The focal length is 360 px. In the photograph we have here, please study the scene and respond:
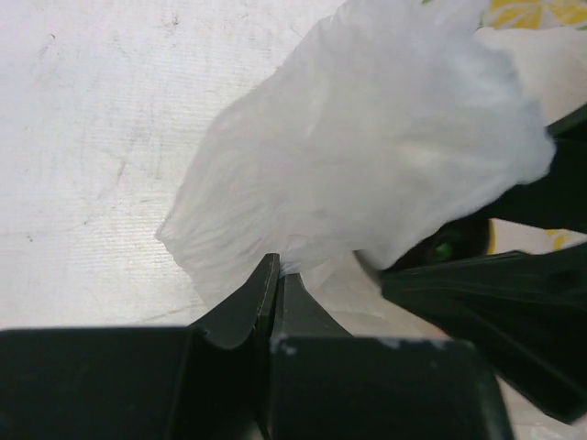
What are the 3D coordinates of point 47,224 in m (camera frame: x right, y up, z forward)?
(-0.181, 0.000, 0.264)

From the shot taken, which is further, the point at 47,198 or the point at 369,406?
the point at 47,198

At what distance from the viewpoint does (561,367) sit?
12.0 centimetres

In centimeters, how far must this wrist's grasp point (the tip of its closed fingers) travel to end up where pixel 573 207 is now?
13.5

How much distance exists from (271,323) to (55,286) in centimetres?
24.3

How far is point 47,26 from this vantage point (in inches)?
11.31

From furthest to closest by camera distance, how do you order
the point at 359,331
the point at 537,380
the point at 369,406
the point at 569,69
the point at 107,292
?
the point at 569,69 → the point at 359,331 → the point at 107,292 → the point at 537,380 → the point at 369,406

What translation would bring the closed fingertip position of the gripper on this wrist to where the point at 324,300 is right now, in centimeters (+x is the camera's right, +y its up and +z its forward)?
(3.2, -4.5, 14.7)

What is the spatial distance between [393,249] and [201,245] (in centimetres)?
15.8

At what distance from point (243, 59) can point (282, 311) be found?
285 millimetres

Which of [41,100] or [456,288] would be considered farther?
[41,100]

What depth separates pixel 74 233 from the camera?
26.7 cm

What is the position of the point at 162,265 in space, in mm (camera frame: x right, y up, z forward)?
(-99, -32, 276)

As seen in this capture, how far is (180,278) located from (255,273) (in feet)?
0.573

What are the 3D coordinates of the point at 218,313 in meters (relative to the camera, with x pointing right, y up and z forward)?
(-0.018, -0.022, 0.087)

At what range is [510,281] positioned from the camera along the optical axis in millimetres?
113

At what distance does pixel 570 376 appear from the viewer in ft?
0.390

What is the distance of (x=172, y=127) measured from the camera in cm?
29.4

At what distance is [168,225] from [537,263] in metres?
0.243

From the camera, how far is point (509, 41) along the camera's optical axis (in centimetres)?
37.6

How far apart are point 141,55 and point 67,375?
12.87 inches

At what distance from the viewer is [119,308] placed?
0.869 feet

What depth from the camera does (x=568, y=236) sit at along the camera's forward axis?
13.95 inches

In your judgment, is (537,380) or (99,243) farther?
(99,243)

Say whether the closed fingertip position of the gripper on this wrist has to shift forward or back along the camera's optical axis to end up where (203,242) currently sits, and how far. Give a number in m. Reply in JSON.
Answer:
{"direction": "forward", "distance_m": 0.127}

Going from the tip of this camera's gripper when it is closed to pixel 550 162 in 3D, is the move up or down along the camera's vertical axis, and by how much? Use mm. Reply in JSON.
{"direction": "up", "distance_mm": 43}

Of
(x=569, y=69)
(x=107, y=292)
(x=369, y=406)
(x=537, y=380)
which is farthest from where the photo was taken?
(x=569, y=69)
